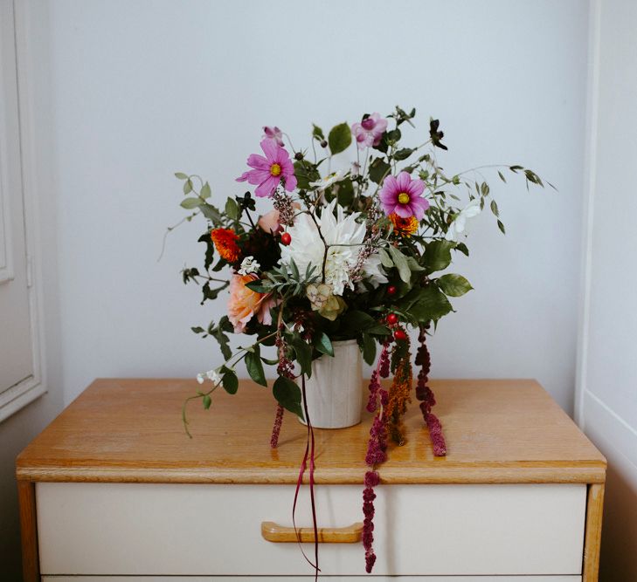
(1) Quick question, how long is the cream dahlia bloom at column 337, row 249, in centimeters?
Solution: 14.3 cm
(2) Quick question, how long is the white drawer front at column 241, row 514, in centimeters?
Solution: 73.6 cm
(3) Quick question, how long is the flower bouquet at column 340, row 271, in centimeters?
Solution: 62.6 cm
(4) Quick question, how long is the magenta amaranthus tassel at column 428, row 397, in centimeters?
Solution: 18.8 cm
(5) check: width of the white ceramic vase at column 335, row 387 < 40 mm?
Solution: No
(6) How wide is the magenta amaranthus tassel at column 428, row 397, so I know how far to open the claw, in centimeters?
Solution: 2.3 cm
